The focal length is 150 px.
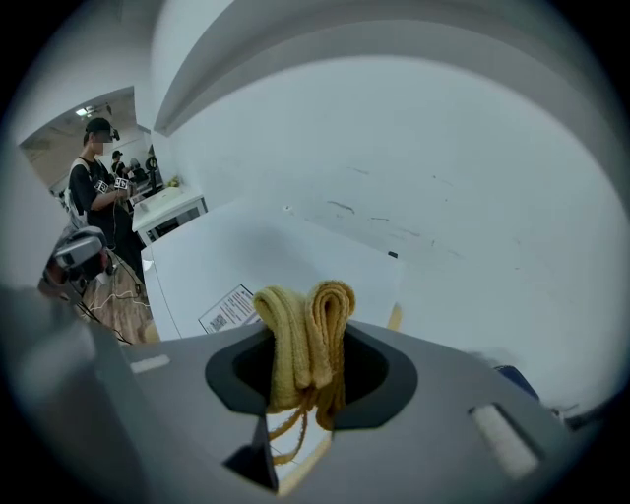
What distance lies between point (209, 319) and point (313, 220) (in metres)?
0.383

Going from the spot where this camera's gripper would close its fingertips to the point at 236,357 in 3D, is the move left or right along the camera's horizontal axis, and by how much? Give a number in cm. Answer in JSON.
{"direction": "left", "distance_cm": 2.7}

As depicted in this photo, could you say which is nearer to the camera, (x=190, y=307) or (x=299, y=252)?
(x=190, y=307)

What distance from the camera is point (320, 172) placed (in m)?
0.360

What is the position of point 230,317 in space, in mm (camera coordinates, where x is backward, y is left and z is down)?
(-141, 91, 75)

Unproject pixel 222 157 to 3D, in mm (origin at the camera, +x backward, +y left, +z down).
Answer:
(-586, 440, -437)

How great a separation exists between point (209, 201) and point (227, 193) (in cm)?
42.2

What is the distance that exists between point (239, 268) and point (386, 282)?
206mm

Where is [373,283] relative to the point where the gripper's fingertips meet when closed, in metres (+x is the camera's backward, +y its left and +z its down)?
(-0.082, -0.086, -0.007)

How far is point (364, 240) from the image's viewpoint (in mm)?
388

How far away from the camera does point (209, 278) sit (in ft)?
0.587

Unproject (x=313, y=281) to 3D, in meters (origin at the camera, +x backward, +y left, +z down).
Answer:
(-0.189, 0.001, 0.042)

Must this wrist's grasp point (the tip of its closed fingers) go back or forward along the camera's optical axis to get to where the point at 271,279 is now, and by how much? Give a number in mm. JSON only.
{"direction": "forward", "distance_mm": 81}

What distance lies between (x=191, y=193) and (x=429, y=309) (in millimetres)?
1699

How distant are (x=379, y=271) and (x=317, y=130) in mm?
343

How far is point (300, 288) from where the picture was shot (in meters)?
0.178

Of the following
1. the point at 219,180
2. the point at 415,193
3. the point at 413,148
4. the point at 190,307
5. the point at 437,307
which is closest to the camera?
the point at 190,307

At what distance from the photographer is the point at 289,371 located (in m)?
0.065

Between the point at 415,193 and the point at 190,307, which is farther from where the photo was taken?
the point at 415,193

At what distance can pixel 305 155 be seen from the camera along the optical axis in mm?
357

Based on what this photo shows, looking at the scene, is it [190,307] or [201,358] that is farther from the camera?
[190,307]

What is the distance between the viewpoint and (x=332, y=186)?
1.189 feet

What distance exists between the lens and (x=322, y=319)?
0.259 feet

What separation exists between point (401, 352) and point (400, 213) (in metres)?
0.310

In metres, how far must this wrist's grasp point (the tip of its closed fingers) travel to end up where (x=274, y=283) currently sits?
0.089

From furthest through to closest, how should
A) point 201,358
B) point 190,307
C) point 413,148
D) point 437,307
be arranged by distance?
point 437,307, point 413,148, point 190,307, point 201,358

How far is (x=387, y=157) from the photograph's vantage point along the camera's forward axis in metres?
0.254
